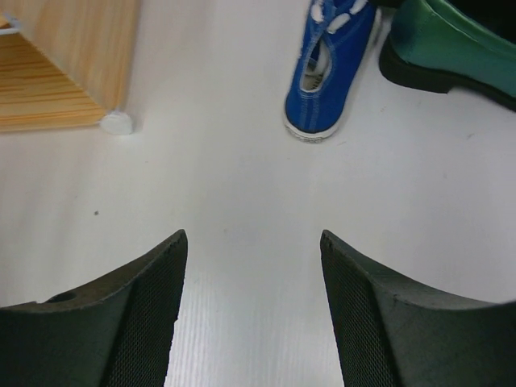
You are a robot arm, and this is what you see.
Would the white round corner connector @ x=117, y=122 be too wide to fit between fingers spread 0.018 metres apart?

yep

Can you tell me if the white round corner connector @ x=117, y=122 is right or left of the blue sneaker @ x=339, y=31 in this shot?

left

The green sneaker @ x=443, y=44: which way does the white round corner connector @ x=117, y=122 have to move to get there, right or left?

right

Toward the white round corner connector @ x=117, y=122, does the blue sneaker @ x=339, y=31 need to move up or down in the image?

down

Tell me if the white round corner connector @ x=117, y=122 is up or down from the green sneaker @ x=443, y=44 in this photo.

down

